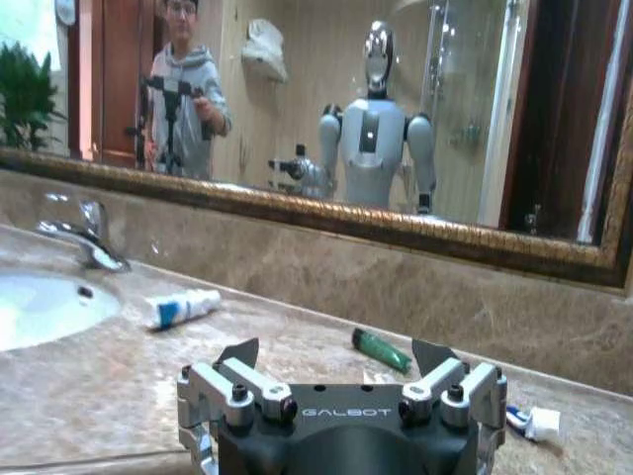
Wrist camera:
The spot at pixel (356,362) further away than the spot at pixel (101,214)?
no

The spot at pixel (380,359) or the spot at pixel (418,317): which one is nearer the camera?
the spot at pixel (380,359)

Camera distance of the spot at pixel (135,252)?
32.2 in

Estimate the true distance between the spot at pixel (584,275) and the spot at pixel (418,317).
10.8 in

